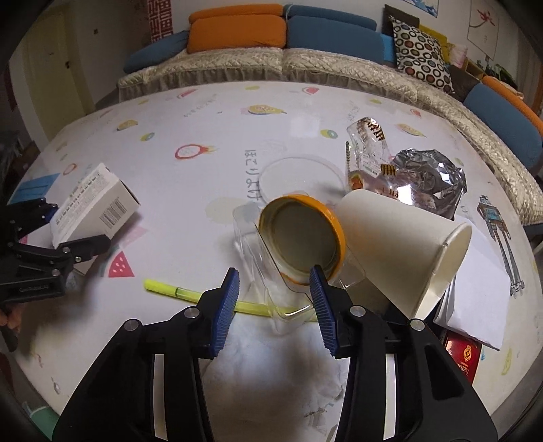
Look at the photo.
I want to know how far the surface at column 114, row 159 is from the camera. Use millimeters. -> about 246 millimeters
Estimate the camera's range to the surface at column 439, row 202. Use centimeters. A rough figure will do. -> about 14 centimeters
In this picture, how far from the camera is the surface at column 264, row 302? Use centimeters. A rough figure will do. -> about 14 centimeters
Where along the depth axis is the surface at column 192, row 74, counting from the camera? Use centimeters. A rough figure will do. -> about 81 centimeters
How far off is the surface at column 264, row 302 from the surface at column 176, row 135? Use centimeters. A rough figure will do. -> about 27 centimeters
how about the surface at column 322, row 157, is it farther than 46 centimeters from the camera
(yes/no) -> no
